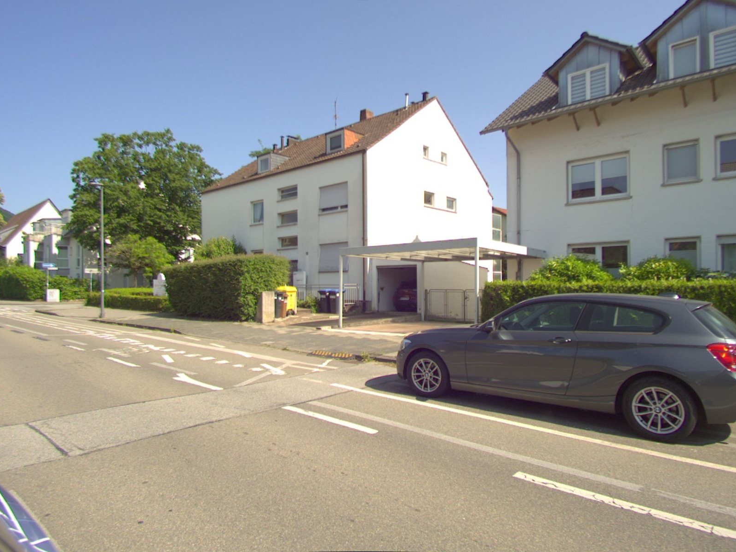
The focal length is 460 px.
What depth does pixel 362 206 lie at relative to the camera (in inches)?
857

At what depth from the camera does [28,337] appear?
10744 millimetres

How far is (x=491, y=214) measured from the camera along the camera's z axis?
103ft

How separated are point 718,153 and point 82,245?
48.8 m

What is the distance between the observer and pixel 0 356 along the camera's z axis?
7940 millimetres

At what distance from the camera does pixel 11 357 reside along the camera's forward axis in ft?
26.0

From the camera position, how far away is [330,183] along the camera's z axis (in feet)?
76.5

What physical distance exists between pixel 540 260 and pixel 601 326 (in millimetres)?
11864

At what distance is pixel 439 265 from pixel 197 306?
1091 centimetres

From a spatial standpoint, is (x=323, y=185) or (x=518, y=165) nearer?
(x=518, y=165)

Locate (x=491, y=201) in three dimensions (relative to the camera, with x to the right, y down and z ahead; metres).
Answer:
(8.43, -4.97, 31.43)

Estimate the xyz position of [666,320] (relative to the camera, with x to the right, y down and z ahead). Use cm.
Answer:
(299, 44, 462)

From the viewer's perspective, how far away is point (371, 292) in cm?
2169

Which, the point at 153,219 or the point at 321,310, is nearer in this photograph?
the point at 321,310

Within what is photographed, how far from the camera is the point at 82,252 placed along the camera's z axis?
145 ft

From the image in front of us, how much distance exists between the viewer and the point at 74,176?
3996 centimetres

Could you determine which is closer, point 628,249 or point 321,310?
point 628,249

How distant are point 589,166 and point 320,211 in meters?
12.9

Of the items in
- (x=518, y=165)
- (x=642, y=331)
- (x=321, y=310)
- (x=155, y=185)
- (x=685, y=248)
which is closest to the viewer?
(x=642, y=331)

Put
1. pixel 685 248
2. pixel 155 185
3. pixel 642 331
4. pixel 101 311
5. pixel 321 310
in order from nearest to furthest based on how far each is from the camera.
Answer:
pixel 642 331 < pixel 685 248 < pixel 321 310 < pixel 101 311 < pixel 155 185

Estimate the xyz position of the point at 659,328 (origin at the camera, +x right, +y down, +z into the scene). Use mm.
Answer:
(2905, 508, 4587)

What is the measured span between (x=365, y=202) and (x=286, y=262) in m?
4.86

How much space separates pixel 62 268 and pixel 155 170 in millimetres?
17332
